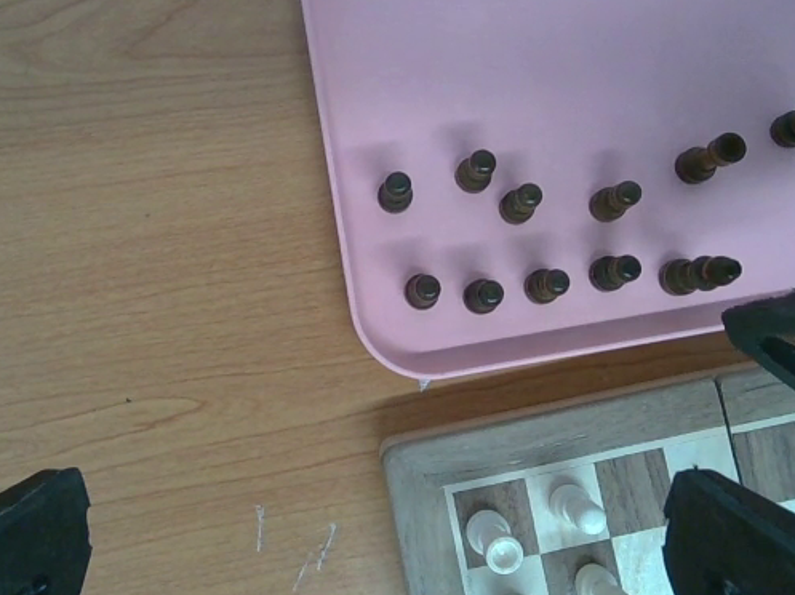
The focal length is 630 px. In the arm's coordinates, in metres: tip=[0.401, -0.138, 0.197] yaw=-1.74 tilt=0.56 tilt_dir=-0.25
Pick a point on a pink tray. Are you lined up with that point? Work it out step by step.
Pink tray: pixel (583, 39)
Where the gripper would land: (357, 414)
Error right in the picture ≈ 0.107 m
Error up in the picture ≈ 0.175 m
Picture right, in the arm's axes = (cos(yaw), sin(yaw)) = (cos(-1.74), sin(-1.74)) = (-0.168, -0.986)
Picture up, in the arm's axes = (-sin(yaw), cos(yaw)) = (0.986, -0.168)
Move = error right * picture right + error up * picture up = 0.107 * (-0.168, -0.986) + 0.175 * (0.986, -0.168) = (0.155, -0.135) m
New position = tip + move = (0.401, -0.138) + (0.155, -0.135) = (0.556, -0.273) m
Distance to move = sqrt(0.155^2 + (-0.135)^2) = 0.206 m
Lined up (within 0.02 m)? 0.206 >= 0.02, so no
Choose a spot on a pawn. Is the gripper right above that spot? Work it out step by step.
Pawn: pixel (597, 587)
Where the gripper would land: (357, 414)
Error right in the picture ≈ 0.092 m
Error up in the picture ≈ -0.064 m
Picture right, in the arm's axes = (cos(yaw), sin(yaw)) = (cos(-1.74), sin(-1.74)) = (-0.168, -0.986)
Picture up, in the arm's axes = (-sin(yaw), cos(yaw)) = (0.986, -0.168)
Move = error right * picture right + error up * picture up = 0.092 * (-0.168, -0.986) + (-0.064) * (0.986, -0.168) = (-0.079, -0.080) m
New position = tip + move = (0.401, -0.138) + (-0.079, -0.080) = (0.322, -0.218) m
Distance to move = sqrt((-0.079)^2 + (-0.080)^2) = 0.112 m
Lined up (within 0.02 m)? 0.112 >= 0.02, so no
